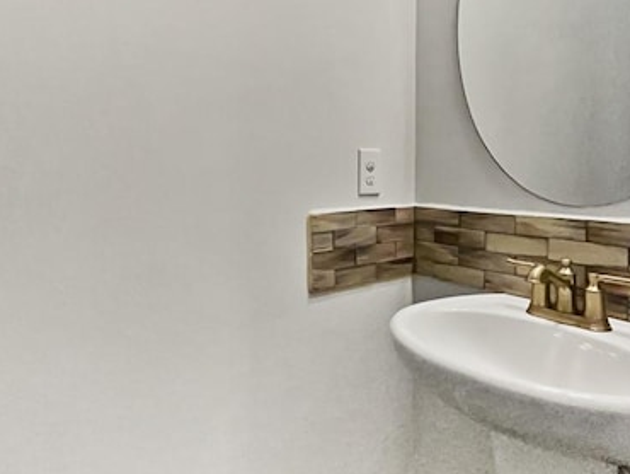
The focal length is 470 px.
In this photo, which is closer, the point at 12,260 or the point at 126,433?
the point at 12,260

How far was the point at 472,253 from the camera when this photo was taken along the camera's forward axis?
48.4 inches

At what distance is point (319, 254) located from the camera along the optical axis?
114 centimetres

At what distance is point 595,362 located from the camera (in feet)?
3.24

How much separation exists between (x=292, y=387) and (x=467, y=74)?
0.87m

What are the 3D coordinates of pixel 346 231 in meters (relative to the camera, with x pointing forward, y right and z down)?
(1.18, 0.07, -0.02)

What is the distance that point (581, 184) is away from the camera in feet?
3.42

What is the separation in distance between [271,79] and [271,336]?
0.58 meters

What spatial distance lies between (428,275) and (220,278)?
60cm

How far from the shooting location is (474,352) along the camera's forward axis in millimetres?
1131

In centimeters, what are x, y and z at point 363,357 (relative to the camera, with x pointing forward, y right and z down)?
(129, 12, 30)

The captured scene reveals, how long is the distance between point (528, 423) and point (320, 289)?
51cm

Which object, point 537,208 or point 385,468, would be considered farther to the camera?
point 385,468

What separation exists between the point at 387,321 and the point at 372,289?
0.12 metres

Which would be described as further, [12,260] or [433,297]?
[433,297]

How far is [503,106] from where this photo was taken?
1.14 metres

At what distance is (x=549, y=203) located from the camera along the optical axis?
1.09 metres

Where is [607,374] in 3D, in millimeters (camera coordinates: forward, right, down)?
(973, 529, 242)

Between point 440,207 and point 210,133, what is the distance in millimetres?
651

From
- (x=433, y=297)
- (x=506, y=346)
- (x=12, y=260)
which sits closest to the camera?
(x=12, y=260)

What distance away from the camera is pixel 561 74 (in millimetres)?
1055

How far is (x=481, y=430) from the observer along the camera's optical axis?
4.19 ft

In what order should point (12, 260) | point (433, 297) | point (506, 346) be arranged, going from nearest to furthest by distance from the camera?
point (12, 260) < point (506, 346) < point (433, 297)
